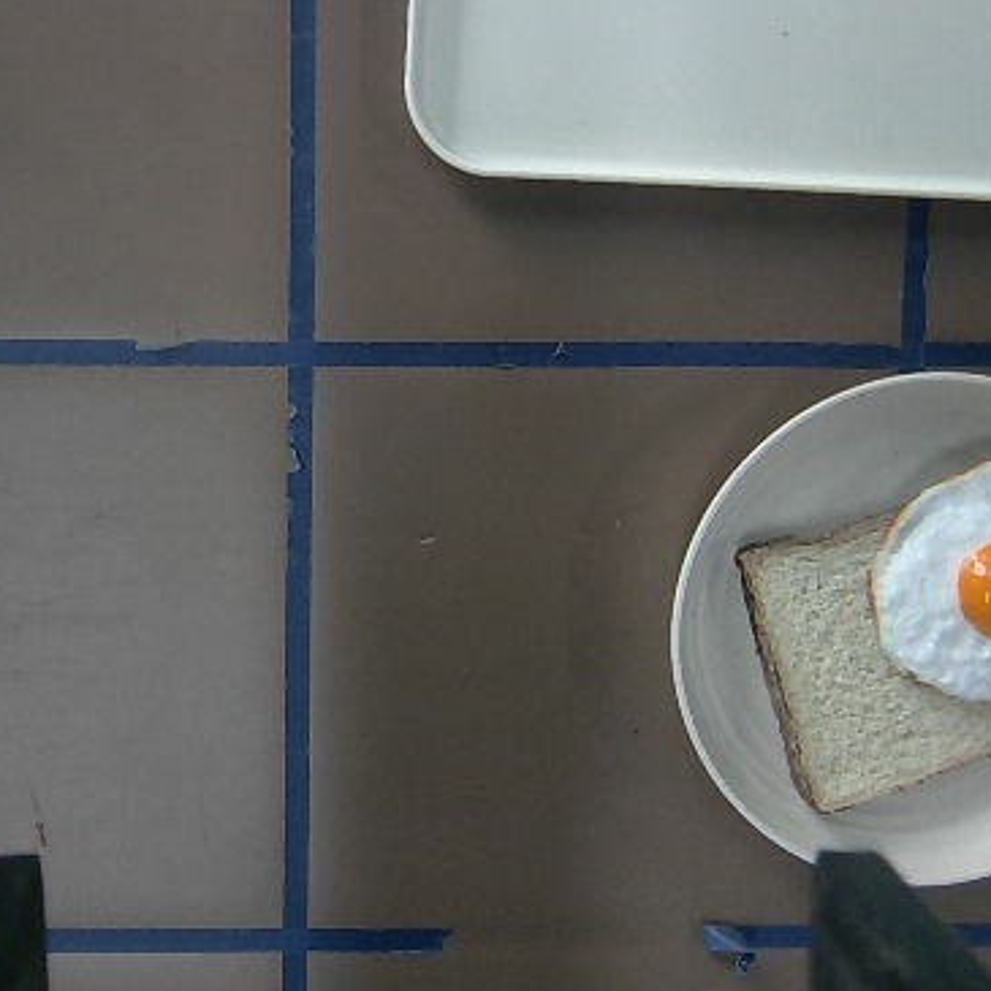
Say left or right: where is the bread relative to the gripper in the picture?
right
Will the fingertips go beyond the plate @ column 859, row 454 if the gripper is pushed forward 100 millimetres?
no
To line up with the plate @ column 859, row 454, should the gripper head left or head right?
right
In this photo, which way must the bread travel vertically to reach the plate @ column 859, row 454: up or down?
up
